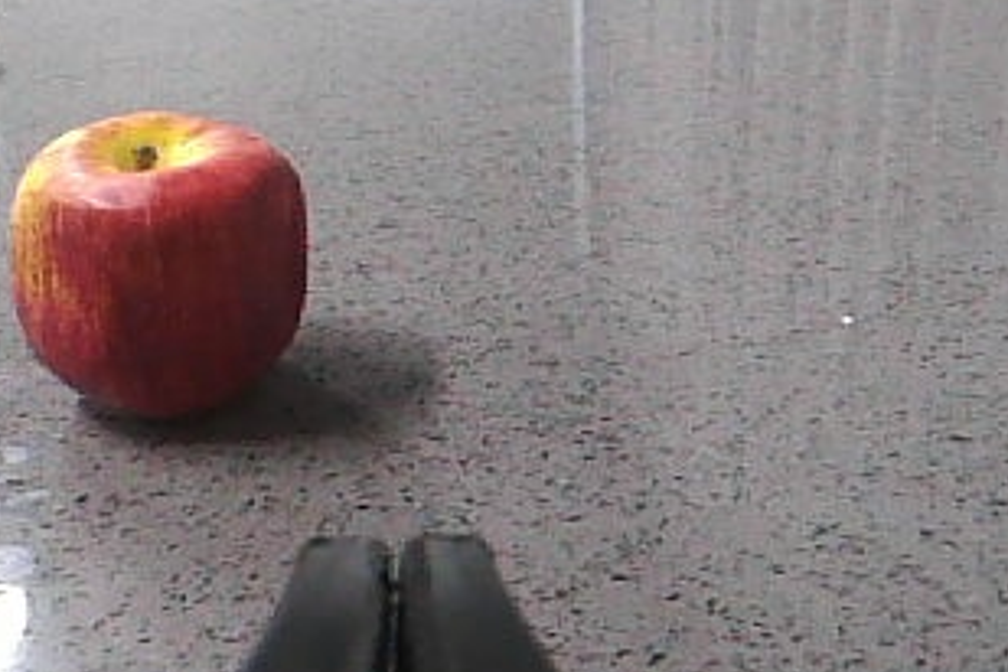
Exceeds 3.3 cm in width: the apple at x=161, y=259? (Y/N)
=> Y.
